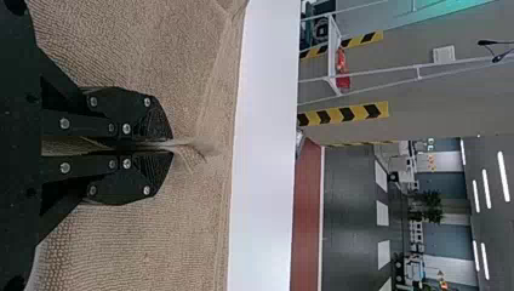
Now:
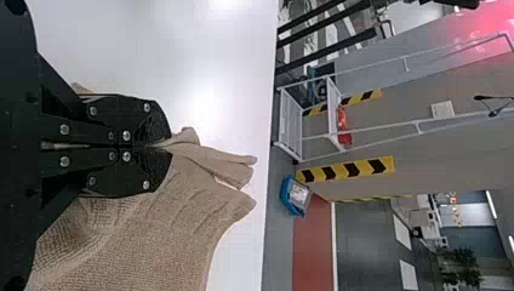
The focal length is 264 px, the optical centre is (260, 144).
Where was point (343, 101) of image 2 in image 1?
[343, 42]
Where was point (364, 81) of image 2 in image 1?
[366, 22]
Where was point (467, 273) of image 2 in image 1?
[431, 212]
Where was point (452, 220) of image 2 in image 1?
[426, 166]
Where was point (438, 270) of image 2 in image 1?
[407, 210]
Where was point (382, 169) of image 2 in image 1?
[377, 114]
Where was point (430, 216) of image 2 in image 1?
[408, 162]
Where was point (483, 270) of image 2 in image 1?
[445, 209]
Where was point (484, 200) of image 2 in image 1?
[457, 149]
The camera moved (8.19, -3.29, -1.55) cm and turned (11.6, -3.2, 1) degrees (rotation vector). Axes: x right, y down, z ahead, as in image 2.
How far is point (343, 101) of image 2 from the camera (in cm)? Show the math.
Same point in image 1: (343, 42)
Lens distortion: small
With the camera's turn undone = (343, 42) rotated by (-11.6, 3.2, -1) degrees = (353, 97)
Disparity in x = 353 - 343 = 10 px
Pixels from centre = 353 - 260 = 93 px
Depth = (focal length × move right - pixels from centre × move ahead) / disparity = (264 × 8.19 - 93 × (-1.55)) / 10 = (2162.16 - (-144.15)) / 10 = 2306.31 / 10 = 230.6 cm
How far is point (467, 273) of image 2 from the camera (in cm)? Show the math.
Same point in image 1: (431, 212)
Lens distortion: small
With the camera's turn undone = (431, 212) rotated by (-11.6, 3.2, -1) degrees = (469, 274)
Disparity in x = 469 - 467 = 2 px, too small to triangulate
Depth by eye ≈ 975.8 cm
